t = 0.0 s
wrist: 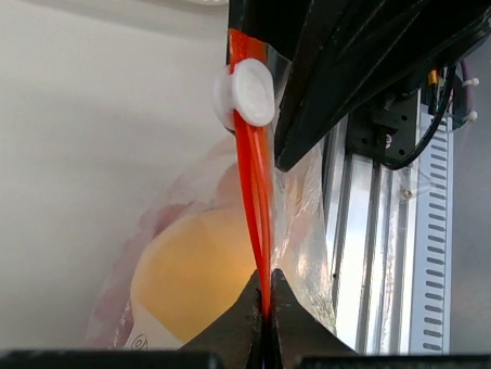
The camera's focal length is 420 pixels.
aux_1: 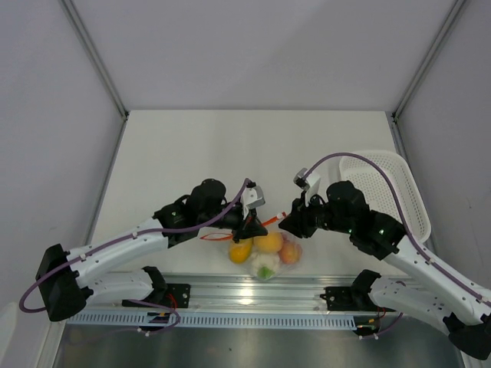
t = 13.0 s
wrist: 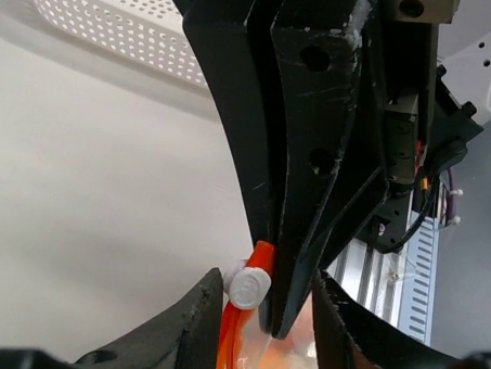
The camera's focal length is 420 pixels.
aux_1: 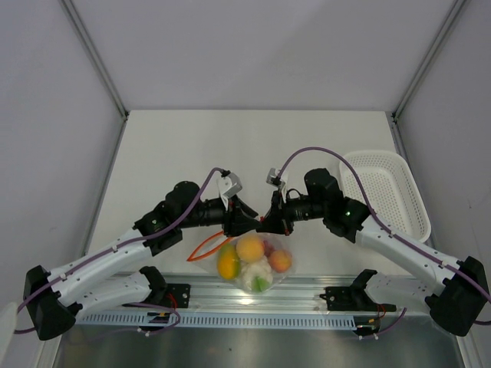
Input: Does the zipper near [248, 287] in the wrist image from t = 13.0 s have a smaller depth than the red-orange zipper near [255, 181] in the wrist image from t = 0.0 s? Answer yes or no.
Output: no
